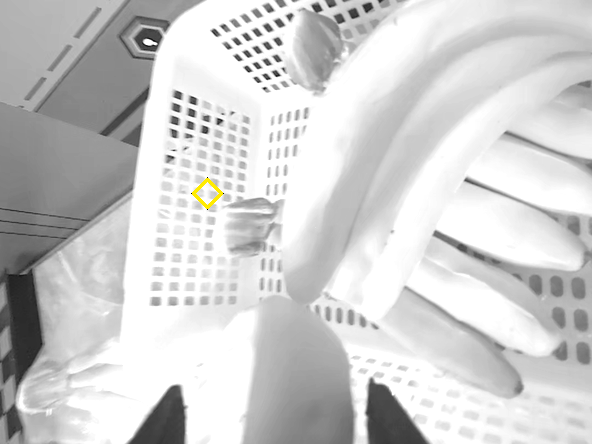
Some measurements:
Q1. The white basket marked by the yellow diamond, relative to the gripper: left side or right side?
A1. left

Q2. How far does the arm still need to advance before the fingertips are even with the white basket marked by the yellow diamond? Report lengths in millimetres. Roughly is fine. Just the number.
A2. 223

